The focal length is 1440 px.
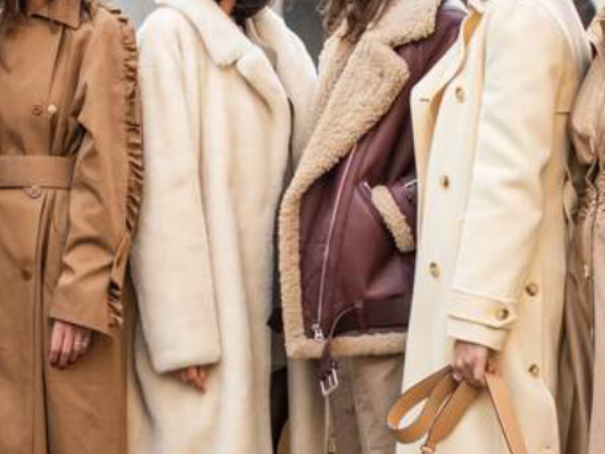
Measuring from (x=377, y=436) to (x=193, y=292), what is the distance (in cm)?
69

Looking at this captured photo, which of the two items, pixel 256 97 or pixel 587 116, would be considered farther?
pixel 256 97

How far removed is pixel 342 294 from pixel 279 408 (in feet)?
2.26

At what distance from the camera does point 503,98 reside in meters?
3.65

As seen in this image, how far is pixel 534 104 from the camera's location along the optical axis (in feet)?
11.9

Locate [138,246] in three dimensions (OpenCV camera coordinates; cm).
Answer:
(-49, 6, 430)

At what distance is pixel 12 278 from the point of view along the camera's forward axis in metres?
4.16

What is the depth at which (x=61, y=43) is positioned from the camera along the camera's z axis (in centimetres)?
423

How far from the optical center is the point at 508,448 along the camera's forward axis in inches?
143

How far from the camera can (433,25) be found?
4.10 metres

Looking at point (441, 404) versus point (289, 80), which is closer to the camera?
point (441, 404)

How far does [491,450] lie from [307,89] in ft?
4.70

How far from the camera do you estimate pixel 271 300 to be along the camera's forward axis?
445cm

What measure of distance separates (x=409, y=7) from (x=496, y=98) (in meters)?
0.60

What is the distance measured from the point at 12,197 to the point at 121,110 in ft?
1.32

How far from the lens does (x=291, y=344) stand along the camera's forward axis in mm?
4158

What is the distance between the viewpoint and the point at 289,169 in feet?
14.7

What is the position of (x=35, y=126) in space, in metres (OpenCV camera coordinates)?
(-0.77, -0.29, 4.16)

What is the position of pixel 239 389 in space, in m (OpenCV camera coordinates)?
(-0.19, 0.49, 4.34)

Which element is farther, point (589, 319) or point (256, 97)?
point (256, 97)

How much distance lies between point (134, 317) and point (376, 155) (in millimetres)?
950
